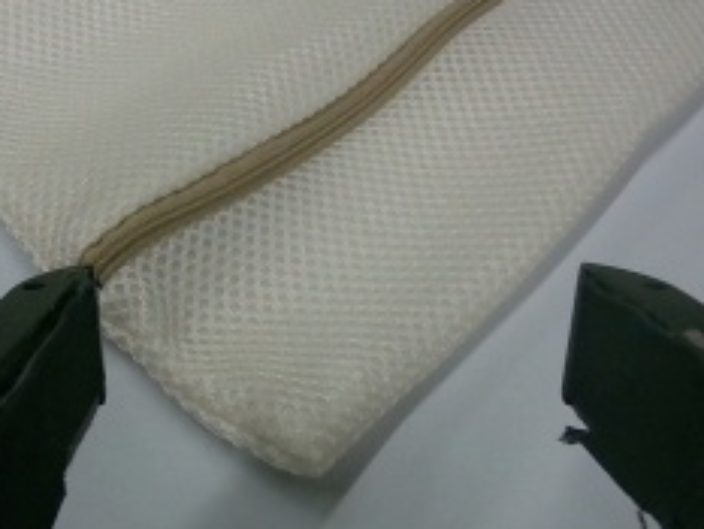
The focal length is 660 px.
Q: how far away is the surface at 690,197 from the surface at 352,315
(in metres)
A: 0.113 m
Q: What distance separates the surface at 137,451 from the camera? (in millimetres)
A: 149 mm
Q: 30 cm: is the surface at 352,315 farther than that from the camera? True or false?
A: false
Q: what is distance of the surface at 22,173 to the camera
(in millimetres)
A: 187 mm
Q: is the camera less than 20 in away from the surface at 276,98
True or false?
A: true
